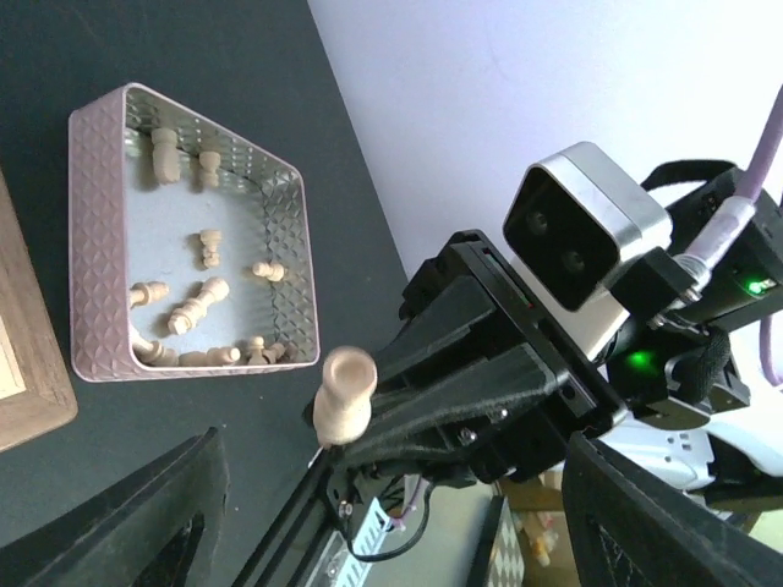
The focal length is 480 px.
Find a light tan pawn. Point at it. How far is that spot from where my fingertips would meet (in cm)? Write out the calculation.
Where the fingertips would meet: at (396, 462), depth ≈ 9.6 cm
Light tan pawn: at (164, 137), depth ≈ 32.8 cm
Ahead = object depth − fingertip depth = 32.8 − 9.6 = 23.2 cm
Right of the fingertips ≈ -15.8 cm
Down from the fingertips ≈ -14.3 cm
Total distance = √(ahead² + right² + down²) = √(23.2² + (-15.8)² + (-14.3)²) = 31.5 cm
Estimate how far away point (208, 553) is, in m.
0.088
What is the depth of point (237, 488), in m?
0.356
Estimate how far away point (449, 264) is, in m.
0.201
